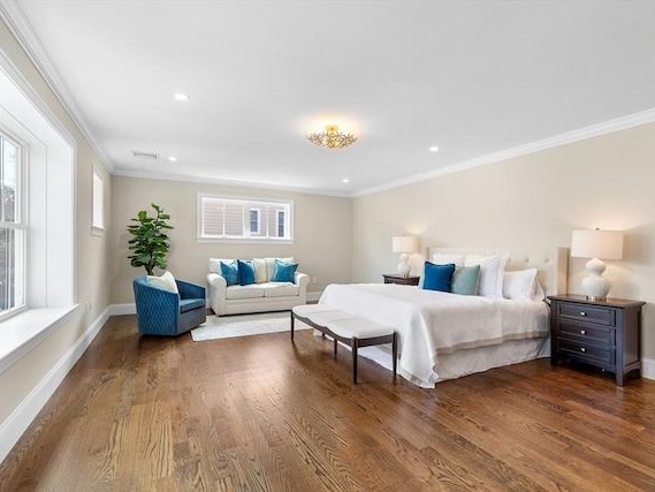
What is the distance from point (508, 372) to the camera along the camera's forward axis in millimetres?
3259

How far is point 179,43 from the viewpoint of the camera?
7.30ft

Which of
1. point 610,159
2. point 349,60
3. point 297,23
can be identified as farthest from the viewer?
point 610,159

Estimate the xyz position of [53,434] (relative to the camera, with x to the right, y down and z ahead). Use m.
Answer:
(-1.67, 1.15, 2.16)

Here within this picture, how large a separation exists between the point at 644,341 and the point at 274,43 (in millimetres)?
4057

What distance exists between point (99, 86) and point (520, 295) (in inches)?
177

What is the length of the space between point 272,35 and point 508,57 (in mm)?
1560

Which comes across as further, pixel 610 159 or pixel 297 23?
pixel 610 159

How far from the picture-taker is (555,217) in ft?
12.8

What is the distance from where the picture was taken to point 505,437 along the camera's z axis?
2.12 m

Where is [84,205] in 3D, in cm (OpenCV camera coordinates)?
(-257, -43, 375)

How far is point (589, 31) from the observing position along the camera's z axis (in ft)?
6.58

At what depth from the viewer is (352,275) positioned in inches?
312

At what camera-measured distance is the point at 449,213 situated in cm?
531

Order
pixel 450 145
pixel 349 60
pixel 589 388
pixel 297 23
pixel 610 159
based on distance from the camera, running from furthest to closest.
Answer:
pixel 450 145, pixel 610 159, pixel 589 388, pixel 349 60, pixel 297 23

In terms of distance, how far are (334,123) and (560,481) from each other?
128 inches

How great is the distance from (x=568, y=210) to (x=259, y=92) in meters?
3.47

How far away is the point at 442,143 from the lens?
13.7 feet

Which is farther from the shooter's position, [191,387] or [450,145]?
[450,145]

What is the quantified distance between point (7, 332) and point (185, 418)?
4.34ft

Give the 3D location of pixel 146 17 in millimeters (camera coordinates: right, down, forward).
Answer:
(-1020, -1291, 1988)

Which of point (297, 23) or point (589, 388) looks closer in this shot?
point (297, 23)

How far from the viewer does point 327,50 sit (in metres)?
2.25
